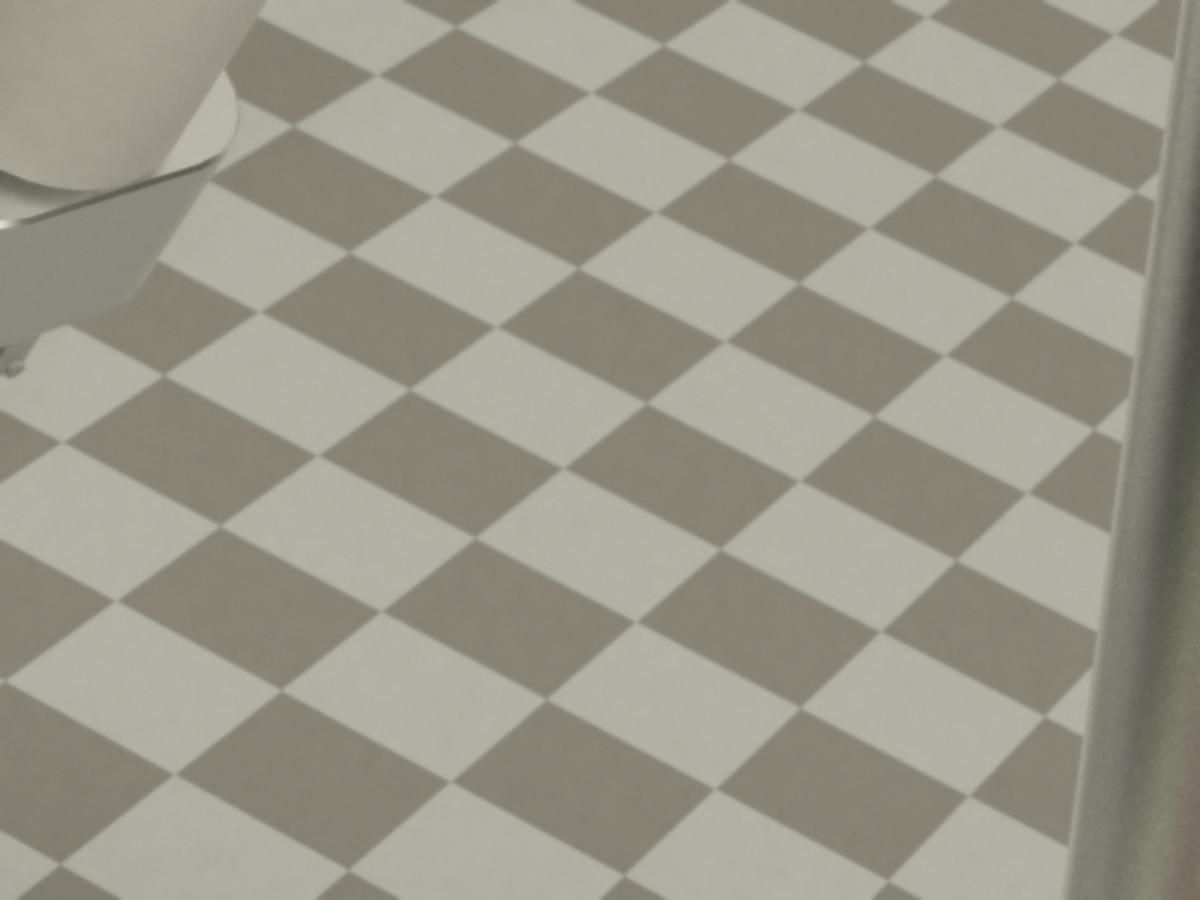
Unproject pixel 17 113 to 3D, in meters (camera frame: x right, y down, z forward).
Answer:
(-0.105, -0.061, 0.890)

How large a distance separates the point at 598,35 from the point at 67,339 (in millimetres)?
290

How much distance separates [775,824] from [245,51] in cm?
37.4

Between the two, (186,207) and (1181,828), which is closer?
(1181,828)

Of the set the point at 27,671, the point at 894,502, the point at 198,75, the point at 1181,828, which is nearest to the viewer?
the point at 1181,828

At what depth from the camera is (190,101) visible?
89.9 cm

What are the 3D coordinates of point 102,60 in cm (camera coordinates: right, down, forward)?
(-8.9, -6.9, 87.6)

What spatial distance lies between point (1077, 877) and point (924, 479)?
60.4cm

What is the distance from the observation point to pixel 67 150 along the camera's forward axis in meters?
0.896

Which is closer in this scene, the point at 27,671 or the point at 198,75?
the point at 198,75

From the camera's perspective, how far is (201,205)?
140.1 cm

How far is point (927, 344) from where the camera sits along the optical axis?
143.9cm

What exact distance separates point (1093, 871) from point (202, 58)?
23.3 cm

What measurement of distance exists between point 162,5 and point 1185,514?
22.7cm

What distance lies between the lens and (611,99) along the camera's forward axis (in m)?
1.519

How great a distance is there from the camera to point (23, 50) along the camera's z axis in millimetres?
879

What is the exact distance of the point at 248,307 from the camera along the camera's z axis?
1.360m

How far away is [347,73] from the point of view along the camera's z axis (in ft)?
4.887

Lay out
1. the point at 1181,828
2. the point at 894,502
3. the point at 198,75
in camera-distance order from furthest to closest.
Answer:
the point at 894,502 → the point at 198,75 → the point at 1181,828

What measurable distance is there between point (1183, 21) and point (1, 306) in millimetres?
285

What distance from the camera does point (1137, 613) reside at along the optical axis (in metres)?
0.749

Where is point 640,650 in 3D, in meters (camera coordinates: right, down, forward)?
(0.010, 0.052, 1.266)
